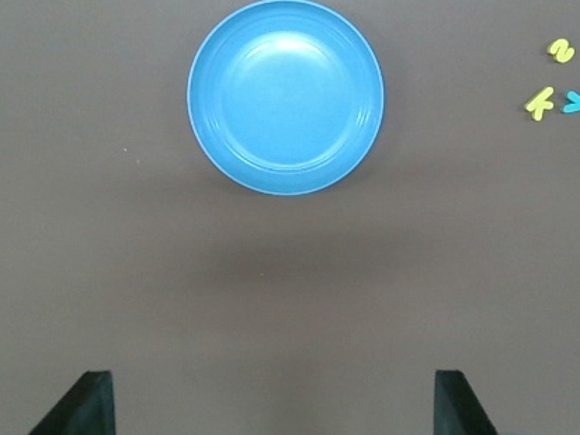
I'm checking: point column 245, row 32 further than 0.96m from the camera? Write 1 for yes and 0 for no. 0
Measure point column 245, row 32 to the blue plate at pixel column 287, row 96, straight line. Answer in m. My estimate is 0.076m.
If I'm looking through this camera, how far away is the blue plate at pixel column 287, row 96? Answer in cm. Looks like 55.9cm.
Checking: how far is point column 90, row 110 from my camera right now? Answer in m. 0.574m, roughly.
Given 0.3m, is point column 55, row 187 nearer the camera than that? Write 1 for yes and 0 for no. 0
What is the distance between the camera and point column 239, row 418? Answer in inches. 27.0in.
